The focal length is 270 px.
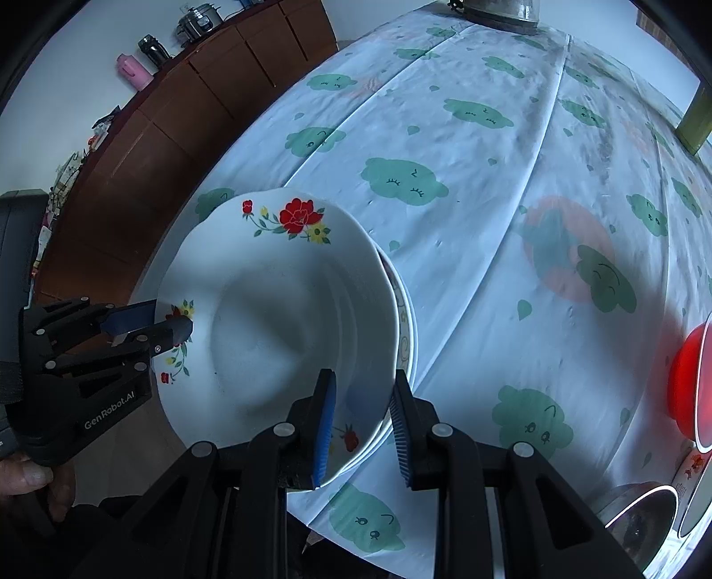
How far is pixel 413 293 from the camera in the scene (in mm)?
176

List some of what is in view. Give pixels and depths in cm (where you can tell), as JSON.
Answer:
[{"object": "red bowl", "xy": [685, 383]}, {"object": "floral plate", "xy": [285, 312], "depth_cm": 15.8}]

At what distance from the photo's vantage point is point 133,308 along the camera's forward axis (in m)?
0.145

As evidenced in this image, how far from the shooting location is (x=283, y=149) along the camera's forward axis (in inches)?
9.40

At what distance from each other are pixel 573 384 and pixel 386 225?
0.175m

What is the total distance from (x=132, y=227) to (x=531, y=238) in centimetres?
190.3

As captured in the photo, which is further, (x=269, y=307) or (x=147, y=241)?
(x=147, y=241)

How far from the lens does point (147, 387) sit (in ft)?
0.313

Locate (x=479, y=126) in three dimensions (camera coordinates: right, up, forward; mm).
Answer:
(112, 168, 196)

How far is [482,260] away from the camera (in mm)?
170

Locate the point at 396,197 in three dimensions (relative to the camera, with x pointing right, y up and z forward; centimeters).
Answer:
(2.8, 8.3, 19.5)

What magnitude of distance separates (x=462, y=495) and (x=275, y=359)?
130mm

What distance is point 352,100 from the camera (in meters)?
0.238

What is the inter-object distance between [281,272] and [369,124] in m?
0.177

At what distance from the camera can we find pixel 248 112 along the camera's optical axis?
144.2 centimetres

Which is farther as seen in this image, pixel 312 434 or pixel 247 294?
pixel 247 294

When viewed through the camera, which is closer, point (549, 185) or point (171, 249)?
point (549, 185)

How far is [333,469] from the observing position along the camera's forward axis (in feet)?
0.355
